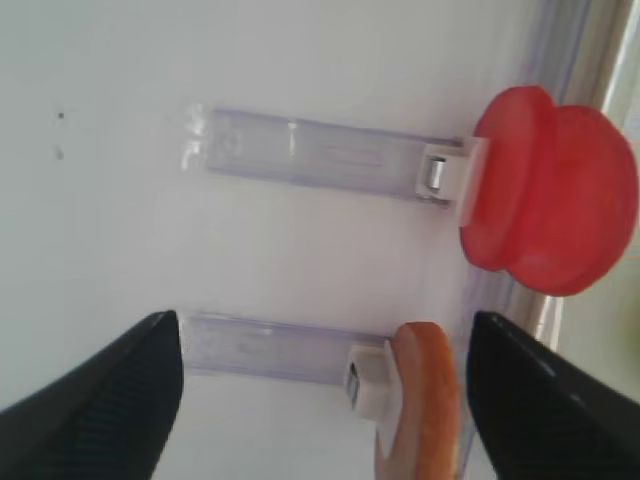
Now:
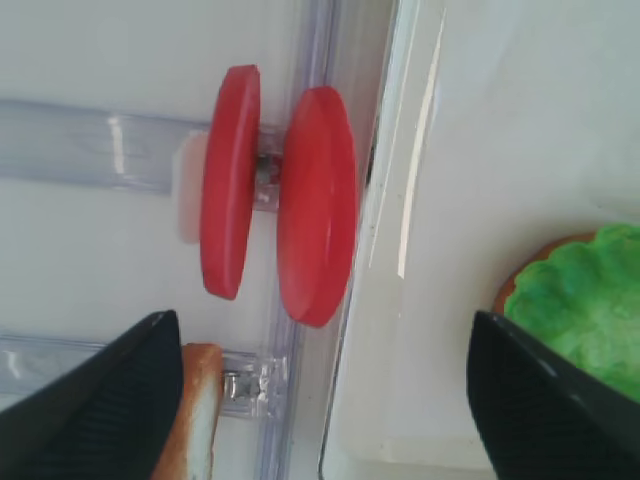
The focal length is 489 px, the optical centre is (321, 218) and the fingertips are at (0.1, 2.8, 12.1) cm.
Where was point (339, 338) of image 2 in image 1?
[542, 323]
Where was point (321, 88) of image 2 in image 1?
[584, 107]
